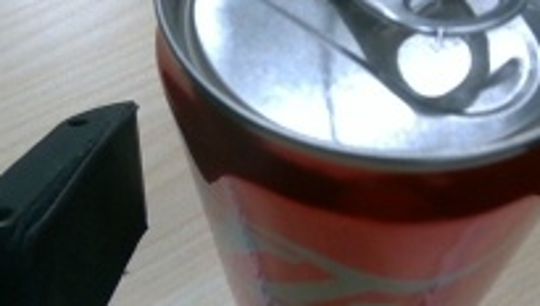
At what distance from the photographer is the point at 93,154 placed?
0.08 meters

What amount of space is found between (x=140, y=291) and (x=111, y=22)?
0.434 feet

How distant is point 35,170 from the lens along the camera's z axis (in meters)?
0.08

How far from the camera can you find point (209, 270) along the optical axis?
20.4 centimetres

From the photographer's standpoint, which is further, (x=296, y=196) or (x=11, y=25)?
(x=11, y=25)

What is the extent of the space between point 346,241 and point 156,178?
170mm

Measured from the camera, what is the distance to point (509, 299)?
0.19 metres

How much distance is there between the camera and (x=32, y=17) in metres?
0.28

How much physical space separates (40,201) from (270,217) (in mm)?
28

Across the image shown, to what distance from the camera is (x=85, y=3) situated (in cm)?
28.0

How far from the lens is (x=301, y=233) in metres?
0.07

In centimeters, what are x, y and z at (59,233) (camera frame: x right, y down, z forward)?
(-2.6, 1.0, 7.4)

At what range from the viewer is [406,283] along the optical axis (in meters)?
0.07

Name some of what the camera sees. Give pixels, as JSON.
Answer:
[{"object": "opened can", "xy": [393, 106]}]

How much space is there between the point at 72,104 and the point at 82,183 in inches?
7.07

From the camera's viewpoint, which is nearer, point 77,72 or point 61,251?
point 61,251

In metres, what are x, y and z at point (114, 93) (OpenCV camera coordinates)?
(-0.066, -0.026, 0.249)
